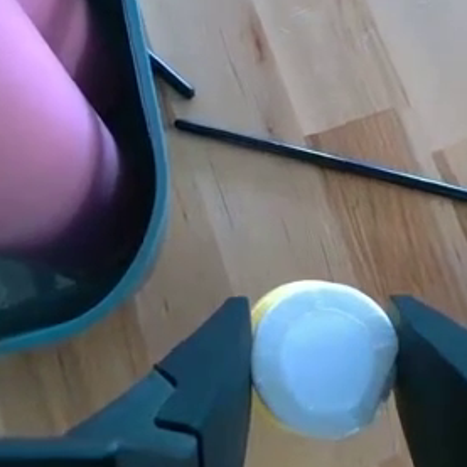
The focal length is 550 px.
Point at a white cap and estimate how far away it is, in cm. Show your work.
Location: (324, 356)
Endpoints: (324, 282), (324, 439)
Apparent size = 439 − 282 = 157 px
Actual size ≈ 2.7 cm
Distance from the camera = focal length × actual size / apparent size = 550 × 2.7 / 157 = 9.5 cm
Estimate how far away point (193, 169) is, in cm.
20.5
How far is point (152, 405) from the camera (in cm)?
6.3
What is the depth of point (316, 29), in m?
0.218
